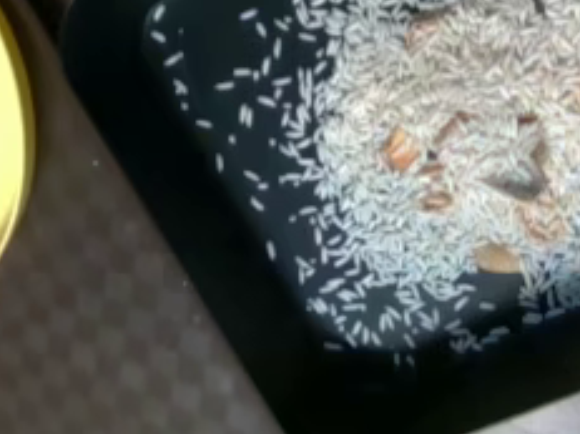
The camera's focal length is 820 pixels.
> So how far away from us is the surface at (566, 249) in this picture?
~27 cm
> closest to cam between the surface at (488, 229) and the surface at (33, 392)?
The surface at (488, 229)
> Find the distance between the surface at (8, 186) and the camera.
~33 cm
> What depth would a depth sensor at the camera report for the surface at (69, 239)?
~34 cm
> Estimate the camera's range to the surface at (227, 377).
~33 cm
